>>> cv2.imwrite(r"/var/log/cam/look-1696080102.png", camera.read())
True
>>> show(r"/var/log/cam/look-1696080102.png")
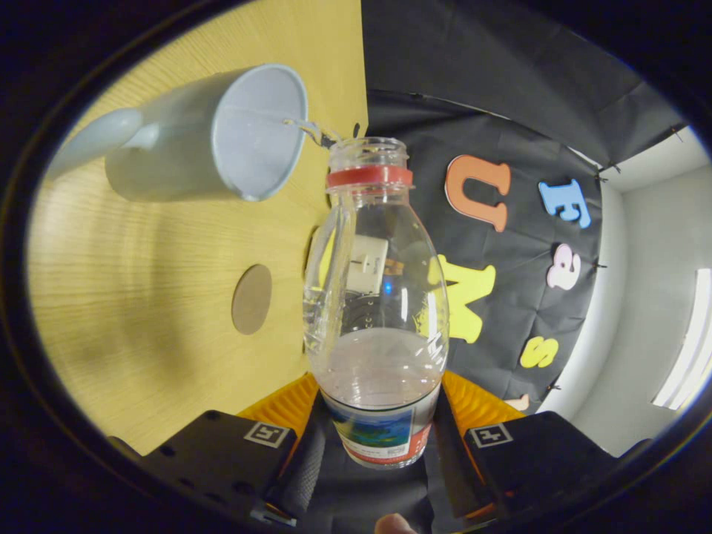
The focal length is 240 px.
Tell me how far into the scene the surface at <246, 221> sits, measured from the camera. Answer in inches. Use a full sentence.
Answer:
The estimated depth of the surface at <246, 221> from the camera is 11.8 in.
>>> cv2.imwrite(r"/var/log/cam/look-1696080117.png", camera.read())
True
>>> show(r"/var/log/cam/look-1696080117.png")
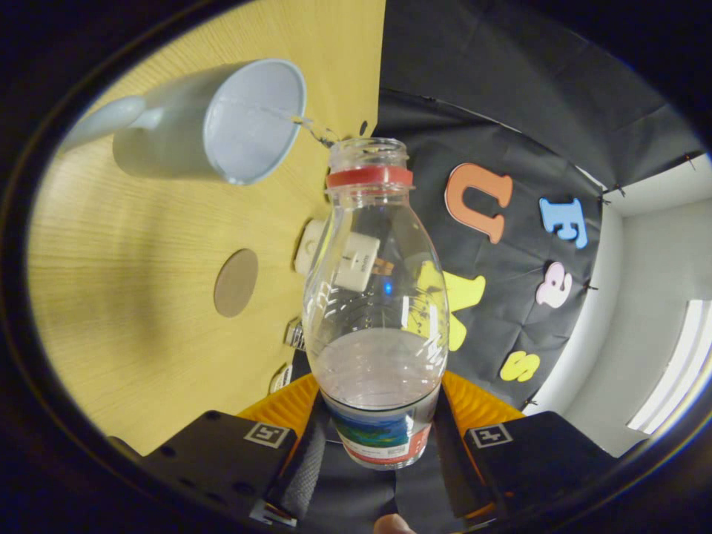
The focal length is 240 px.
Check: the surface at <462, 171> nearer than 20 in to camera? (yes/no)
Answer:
no
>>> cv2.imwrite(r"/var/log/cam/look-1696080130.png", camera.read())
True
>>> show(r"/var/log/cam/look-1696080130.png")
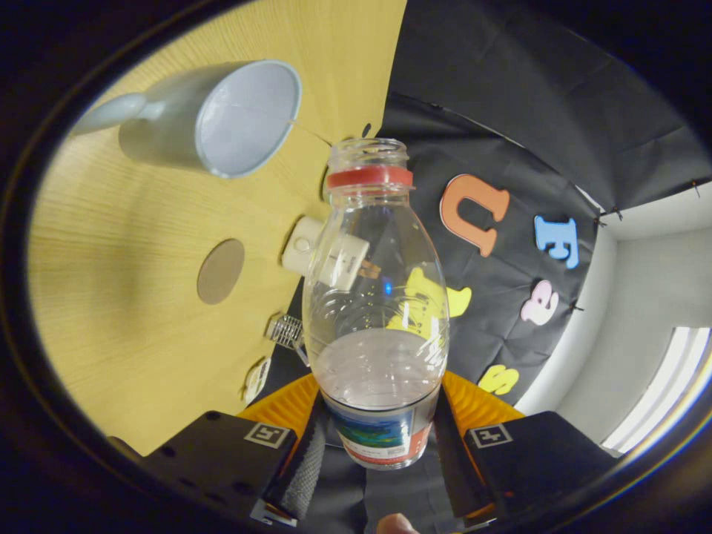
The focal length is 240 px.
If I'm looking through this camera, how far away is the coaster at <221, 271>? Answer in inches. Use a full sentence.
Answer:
The coaster at <221, 271> appears at a camera distance of 13.5 in.
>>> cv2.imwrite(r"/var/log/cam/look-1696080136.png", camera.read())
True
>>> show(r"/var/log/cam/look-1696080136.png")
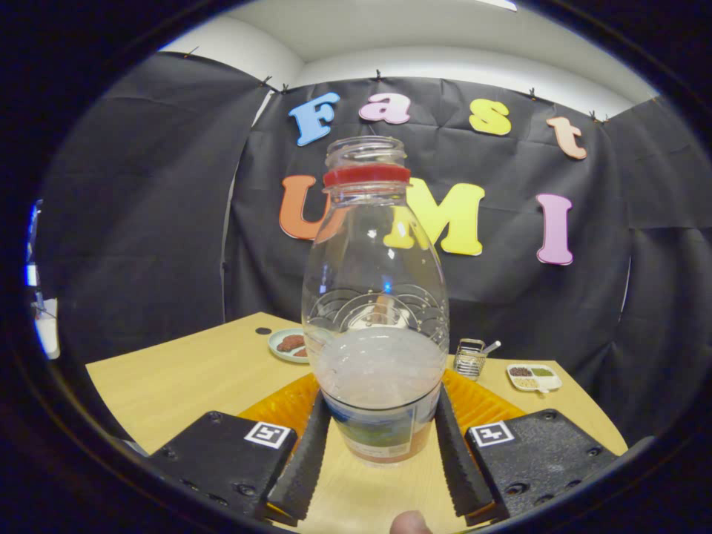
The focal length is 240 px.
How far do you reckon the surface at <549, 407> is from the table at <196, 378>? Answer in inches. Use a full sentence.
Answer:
The table at <196, 378> lies at a distance from the surface at <549, 407> of about 31.9 in.
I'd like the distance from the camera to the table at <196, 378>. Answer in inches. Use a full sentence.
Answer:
The range from the camera to the table at <196, 378> is 16.2 in.
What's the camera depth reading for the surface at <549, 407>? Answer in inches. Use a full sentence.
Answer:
The range from the camera to the surface at <549, 407> is 12.5 in.
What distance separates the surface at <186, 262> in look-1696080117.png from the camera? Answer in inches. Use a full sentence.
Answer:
The camera is separated from the surface at <186, 262> in look-1696080117.png by 8.9 in.
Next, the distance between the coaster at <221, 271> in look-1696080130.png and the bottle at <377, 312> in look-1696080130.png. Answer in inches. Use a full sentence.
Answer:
The vector from the coaster at <221, 271> in look-1696080130.png to the bottle at <377, 312> in look-1696080130.png has a length of 13.4 in.
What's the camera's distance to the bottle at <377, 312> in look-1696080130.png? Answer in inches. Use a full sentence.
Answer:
Seen from the camera, the bottle at <377, 312> in look-1696080130.png lies at a depth of 3.3 in.
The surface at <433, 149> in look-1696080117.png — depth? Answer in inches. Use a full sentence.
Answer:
Seen from the camera, the surface at <433, 149> in look-1696080117.png lies at a depth of 32.0 in.
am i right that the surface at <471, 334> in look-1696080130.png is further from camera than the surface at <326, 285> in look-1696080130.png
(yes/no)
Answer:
yes
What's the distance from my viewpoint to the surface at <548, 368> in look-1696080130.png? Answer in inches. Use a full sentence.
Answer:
Seen from the camera, the surface at <548, 368> in look-1696080130.png lies at a depth of 42.7 in.
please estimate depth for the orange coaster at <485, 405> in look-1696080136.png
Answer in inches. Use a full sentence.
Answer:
The orange coaster at <485, 405> in look-1696080136.png lies at roughly 3.3 in from the camera.
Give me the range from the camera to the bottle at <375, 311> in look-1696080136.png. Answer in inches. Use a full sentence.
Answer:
In camera coordinates, the bottle at <375, 311> in look-1696080136.png has a depth of 3.3 in.
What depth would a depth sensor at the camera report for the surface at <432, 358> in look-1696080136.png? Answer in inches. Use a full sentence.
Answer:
The distance from the camera to the surface at <432, 358> in look-1696080136.png is 3.5 in.
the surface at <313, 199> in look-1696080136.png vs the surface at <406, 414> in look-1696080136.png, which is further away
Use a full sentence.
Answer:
Of the surface at <313, 199> in look-1696080136.png and the surface at <406, 414> in look-1696080136.png, the one sitting further away is the surface at <313, 199> in look-1696080136.png.
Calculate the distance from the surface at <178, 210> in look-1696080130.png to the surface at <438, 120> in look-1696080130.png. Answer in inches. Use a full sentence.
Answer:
Measured in 3D, the distance from the surface at <178, 210> in look-1696080130.png to the surface at <438, 120> in look-1696080130.png is 41.0 in.
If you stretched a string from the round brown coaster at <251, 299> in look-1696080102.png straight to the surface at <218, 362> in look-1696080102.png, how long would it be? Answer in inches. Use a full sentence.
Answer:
The Euclidean distance from the round brown coaster at <251, 299> in look-1696080102.png to the surface at <218, 362> in look-1696080102.png measures 4.9 in.
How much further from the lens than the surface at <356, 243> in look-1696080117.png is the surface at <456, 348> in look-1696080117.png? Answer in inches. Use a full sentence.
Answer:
The range offset of the surface at <456, 348> in look-1696080117.png beyond the surface at <356, 243> in look-1696080117.png is 32.0 in.
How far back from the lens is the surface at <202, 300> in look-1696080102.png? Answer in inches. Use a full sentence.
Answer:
The distance between the camera and the surface at <202, 300> in look-1696080102.png comes out to 9.2 in.
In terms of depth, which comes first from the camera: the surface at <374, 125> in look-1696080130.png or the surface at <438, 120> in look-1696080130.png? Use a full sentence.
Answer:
Comparing the surface at <374, 125> in look-1696080130.png and the surface at <438, 120> in look-1696080130.png, the smaller distance from the camera belongs to the surface at <374, 125> in look-1696080130.png.
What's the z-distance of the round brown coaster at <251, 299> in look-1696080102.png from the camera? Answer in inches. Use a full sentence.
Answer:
The round brown coaster at <251, 299> in look-1696080102.png appears at a camera distance of 13.7 in.
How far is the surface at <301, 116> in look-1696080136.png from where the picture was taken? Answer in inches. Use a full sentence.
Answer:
The surface at <301, 116> in look-1696080136.png sits 40.6 in from the camera.
